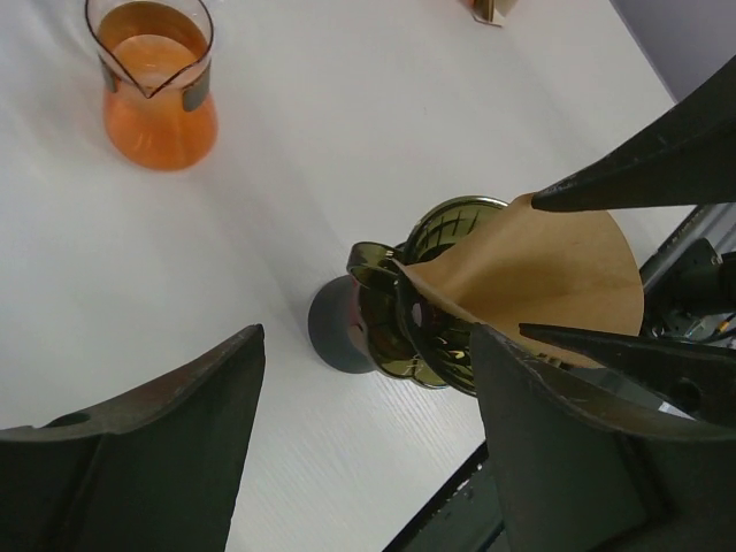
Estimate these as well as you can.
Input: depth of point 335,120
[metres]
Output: About 0.453 m from the camera.
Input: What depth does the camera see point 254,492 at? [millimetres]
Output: Roughly 360 mm.
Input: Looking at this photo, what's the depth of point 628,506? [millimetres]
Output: 61 mm.
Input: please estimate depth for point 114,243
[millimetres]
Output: Approximately 357 mm.
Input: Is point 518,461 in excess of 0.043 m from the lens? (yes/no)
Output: Yes
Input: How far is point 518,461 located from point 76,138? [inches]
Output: It comes to 16.1 in.
